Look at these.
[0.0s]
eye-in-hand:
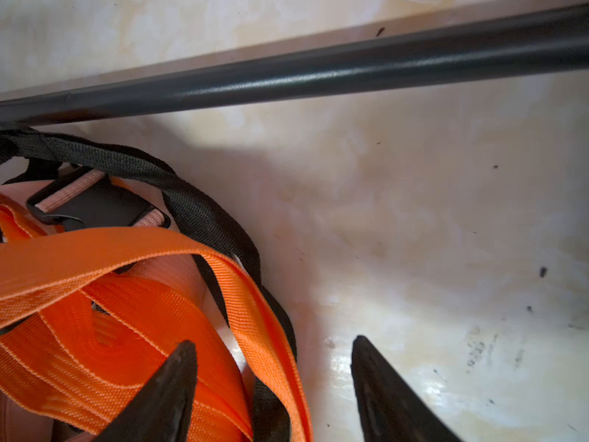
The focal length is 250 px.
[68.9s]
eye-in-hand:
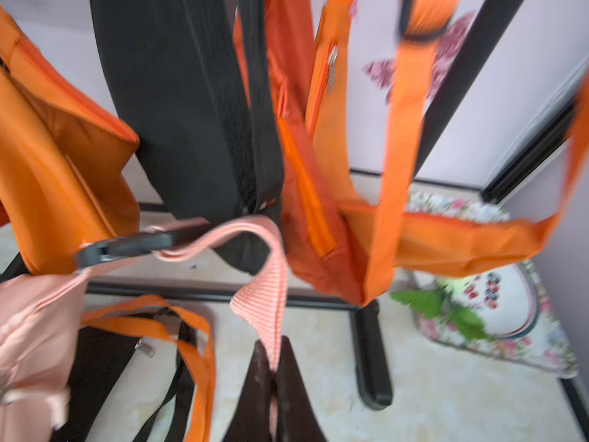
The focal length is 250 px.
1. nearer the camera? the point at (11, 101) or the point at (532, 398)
the point at (11, 101)
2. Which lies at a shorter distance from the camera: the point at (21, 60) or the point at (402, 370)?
the point at (21, 60)
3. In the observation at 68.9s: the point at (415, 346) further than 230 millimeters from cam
yes
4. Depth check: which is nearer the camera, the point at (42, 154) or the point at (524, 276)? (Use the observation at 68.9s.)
the point at (42, 154)
